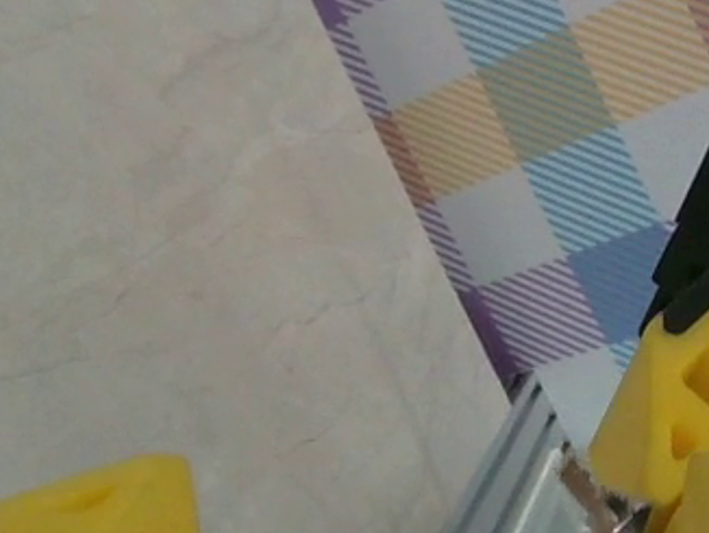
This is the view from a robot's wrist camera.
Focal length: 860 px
Is the point at x=546, y=473 more in the foreground than the point at x=660, y=75? Return a boolean. false
How far is the point at x=490, y=340 from me, looking through this camera? about 78.9 cm
Which one is more in the foreground, the point at x=22, y=33 or the point at x=418, y=155? the point at x=22, y=33
So is the point at x=379, y=164 further from the camera than 38 cm, would you say? Return a boolean. true
The point at x=564, y=525 — depth? about 73.6 cm
